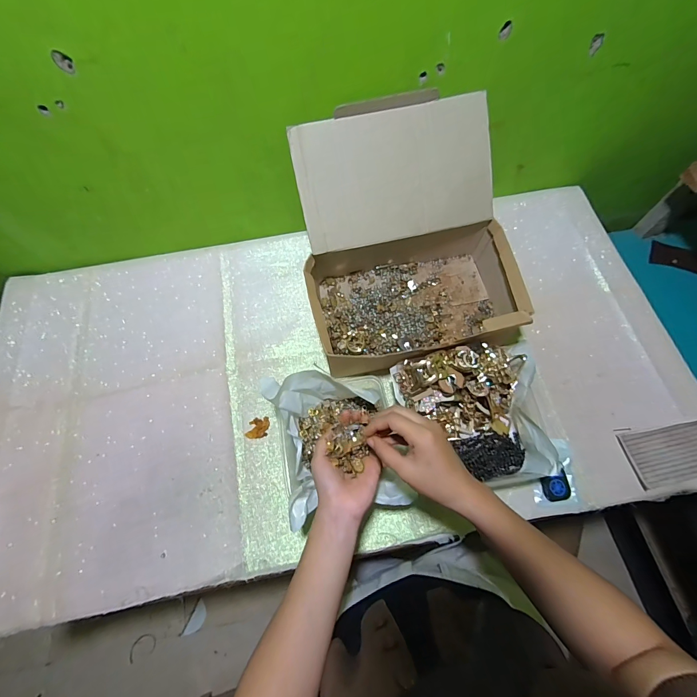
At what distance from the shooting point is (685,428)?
52.9 centimetres

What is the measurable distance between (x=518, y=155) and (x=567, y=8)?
0.21 meters

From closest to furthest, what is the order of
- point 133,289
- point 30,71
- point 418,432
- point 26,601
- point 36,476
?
point 418,432
point 30,71
point 26,601
point 36,476
point 133,289

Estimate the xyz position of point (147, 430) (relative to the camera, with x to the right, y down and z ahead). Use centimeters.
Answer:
(-33.5, 13.6, 57.8)

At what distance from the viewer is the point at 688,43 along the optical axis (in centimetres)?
52.3

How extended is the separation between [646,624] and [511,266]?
0.45 m

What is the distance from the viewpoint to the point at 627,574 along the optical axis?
1.08m

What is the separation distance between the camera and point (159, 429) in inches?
22.78

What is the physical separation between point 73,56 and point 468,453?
0.70m

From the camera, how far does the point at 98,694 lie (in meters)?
0.99

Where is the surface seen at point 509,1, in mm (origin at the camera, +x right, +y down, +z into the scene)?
(204, -439, 439)

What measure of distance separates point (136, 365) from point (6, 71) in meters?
0.42

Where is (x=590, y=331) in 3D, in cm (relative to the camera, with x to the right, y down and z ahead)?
(42.2, -2.9, 60.4)

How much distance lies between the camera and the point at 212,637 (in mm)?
1041

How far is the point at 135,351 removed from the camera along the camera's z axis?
0.64 meters

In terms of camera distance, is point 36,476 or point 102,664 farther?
point 102,664

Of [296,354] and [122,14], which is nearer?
[122,14]

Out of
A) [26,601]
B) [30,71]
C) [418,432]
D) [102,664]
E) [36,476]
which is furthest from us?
[102,664]

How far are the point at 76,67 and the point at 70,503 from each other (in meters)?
0.60

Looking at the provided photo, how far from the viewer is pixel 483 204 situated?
57.8cm

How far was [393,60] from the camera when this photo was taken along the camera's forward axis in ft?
1.55

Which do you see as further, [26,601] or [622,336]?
[622,336]

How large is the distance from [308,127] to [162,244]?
0.38m
